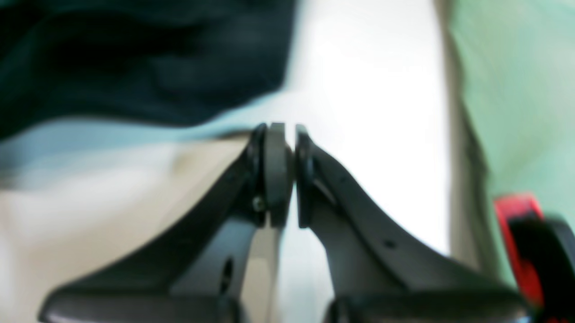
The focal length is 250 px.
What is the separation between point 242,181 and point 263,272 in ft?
0.17

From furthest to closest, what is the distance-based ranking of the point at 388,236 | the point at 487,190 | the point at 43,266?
the point at 487,190
the point at 43,266
the point at 388,236

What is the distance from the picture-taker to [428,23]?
146 mm

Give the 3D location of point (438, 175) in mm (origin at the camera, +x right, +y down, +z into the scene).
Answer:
(80, 7, 131)

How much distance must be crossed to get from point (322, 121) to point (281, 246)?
6.5 cm

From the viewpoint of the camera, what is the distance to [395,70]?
13.8 cm

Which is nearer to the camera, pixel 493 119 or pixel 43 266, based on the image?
pixel 43 266

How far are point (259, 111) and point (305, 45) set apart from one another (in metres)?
0.04

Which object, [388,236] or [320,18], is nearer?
[388,236]

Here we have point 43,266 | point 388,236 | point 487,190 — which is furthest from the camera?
point 487,190

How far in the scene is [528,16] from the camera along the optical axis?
0.530ft

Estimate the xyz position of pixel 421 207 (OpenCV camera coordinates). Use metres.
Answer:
(0.068, 0.024, 0.126)

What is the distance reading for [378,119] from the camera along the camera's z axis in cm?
13.2

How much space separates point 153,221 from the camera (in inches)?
4.31

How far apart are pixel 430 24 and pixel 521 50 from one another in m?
0.07

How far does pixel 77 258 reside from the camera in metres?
0.10

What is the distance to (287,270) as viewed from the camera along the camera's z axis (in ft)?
0.36

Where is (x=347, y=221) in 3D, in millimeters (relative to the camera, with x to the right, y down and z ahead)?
(16, 16, 67)

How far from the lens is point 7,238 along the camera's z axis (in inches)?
3.91

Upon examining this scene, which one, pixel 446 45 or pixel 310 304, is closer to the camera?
pixel 310 304

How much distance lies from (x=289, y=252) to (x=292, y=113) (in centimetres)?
6.8

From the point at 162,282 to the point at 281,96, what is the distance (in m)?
0.10

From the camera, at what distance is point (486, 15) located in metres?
0.15
